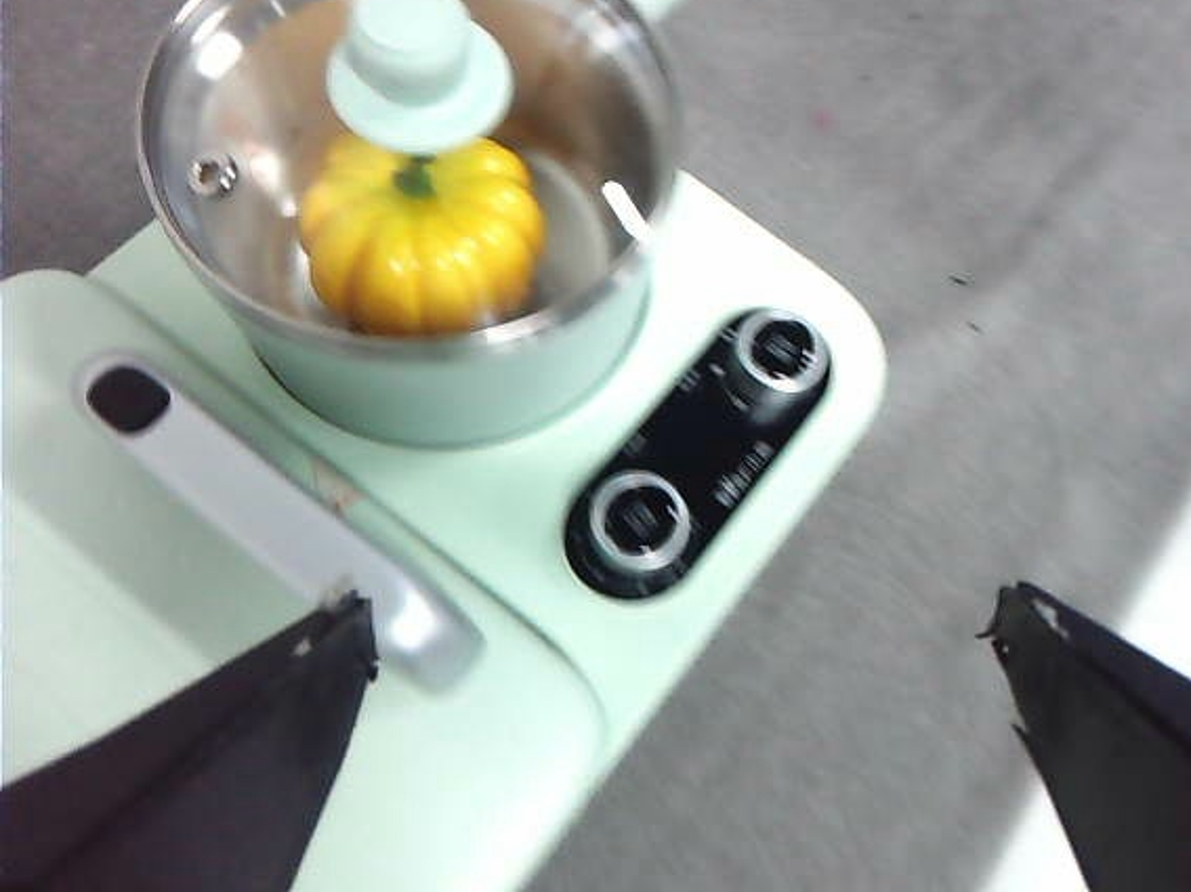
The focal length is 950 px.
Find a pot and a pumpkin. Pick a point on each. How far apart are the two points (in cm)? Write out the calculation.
Pot: pixel (240, 124), depth ≈ 30.9 cm
Pumpkin: pixel (423, 246), depth ≈ 29.8 cm
Gap across the image ≈ 7.4 cm
Depth gap = 30.9 - 29.8 = 1.1 cm
Distance = √(gap across the image² + depth gap²) = √(7.4² + 1.1²) = 7.5 cm
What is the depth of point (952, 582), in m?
0.41
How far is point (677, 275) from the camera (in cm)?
38.0
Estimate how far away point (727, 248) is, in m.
0.39
